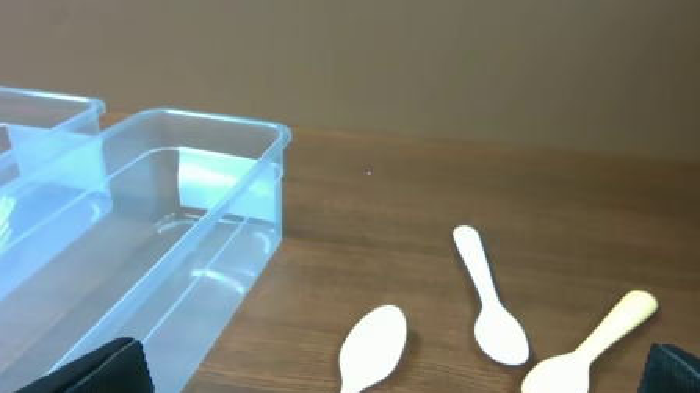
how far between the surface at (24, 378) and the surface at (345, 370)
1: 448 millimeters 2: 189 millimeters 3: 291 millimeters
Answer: 2
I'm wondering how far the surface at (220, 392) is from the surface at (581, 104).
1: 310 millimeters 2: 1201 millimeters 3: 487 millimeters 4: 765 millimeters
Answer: 3
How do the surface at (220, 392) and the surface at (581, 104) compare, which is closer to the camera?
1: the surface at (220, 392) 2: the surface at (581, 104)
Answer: 1
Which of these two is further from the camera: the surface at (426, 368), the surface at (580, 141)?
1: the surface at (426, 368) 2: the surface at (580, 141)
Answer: 2
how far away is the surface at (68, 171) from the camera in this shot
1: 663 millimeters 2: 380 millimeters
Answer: 2
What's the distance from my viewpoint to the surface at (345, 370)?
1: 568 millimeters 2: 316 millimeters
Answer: 2
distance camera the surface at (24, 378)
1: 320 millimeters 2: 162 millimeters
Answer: 1
